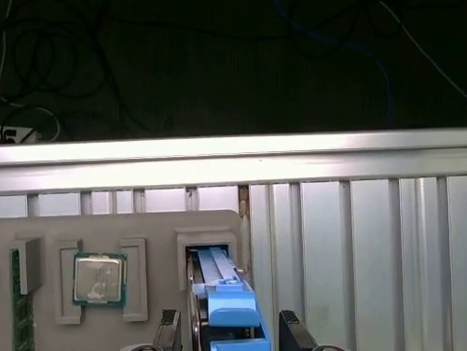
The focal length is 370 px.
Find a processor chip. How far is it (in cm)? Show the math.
Pixel: (99, 284)
Edge pixels: (98, 304), (100, 254)
Size in the image = √((100 - 98)² + (304 - 254)²) = 50 px
Actual size ≈ 3.5 cm
Distance from the camera = focal length × actual size / size in the image = 370 × 3.5 / 50 = 25.9 cm
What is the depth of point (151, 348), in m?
0.106
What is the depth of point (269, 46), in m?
1.109
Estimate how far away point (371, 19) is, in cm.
112.3
